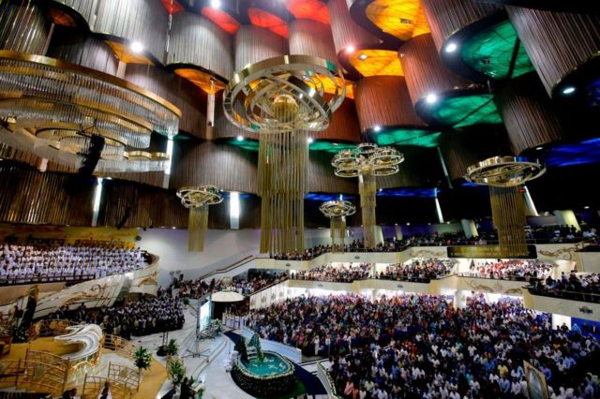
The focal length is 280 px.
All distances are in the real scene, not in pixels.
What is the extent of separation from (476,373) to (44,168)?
71.0 ft

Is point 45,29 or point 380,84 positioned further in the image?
point 380,84

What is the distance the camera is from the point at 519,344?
10930 millimetres

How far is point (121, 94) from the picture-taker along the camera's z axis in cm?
542

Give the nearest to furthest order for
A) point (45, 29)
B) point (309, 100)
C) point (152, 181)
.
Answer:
point (309, 100) < point (45, 29) < point (152, 181)

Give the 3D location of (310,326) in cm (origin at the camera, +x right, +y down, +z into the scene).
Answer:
(58, 688, 1524)

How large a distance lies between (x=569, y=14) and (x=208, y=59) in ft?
65.3

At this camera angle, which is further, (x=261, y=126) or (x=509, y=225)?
(x=509, y=225)

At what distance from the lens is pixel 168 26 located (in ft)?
65.5

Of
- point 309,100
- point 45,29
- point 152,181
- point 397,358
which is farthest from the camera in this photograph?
point 152,181

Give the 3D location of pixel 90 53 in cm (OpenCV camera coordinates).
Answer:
(-1193, -830, 1602)

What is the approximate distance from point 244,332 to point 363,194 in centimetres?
1068

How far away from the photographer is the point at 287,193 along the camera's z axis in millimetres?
5492

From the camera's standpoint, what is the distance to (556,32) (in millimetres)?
7512

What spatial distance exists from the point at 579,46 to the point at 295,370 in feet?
47.3

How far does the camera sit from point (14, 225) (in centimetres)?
1714

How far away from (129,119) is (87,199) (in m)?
15.8

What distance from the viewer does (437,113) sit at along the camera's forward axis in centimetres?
1709

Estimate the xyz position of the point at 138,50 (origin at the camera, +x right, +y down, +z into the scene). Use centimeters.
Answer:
(-1009, -933, 1755)

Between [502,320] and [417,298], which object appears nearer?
[502,320]

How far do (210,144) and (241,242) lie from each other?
11183 mm

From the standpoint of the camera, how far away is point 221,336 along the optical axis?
16031mm

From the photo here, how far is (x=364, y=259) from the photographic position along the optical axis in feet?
82.5
